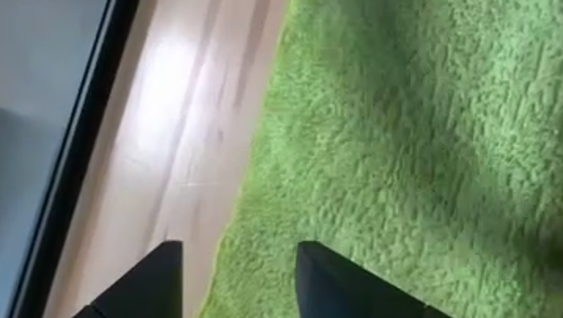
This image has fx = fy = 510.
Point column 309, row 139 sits 26.5 cm from the camera.
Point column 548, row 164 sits 20.0 cm from the camera.
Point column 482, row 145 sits 21.6 cm from the camera.
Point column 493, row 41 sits 22.7 cm from the camera.
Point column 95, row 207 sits 35.8 cm from the camera.
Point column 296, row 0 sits 30.1 cm from the camera.
